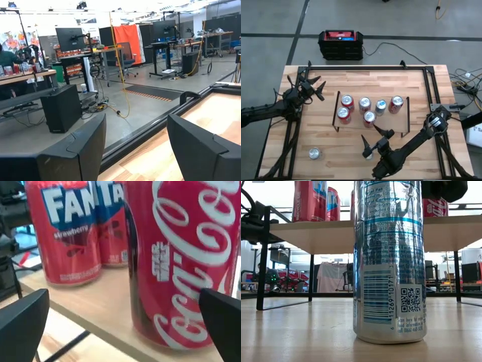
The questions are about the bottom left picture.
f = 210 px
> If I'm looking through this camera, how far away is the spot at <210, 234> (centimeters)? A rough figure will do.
10cm.
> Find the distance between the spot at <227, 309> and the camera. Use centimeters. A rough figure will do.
9cm.
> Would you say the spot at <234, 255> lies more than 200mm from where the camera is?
No.
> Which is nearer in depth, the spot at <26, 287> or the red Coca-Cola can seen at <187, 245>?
The red Coca-Cola can seen at <187, 245>.
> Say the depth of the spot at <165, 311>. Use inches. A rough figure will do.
5in.
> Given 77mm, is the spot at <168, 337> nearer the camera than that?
No.
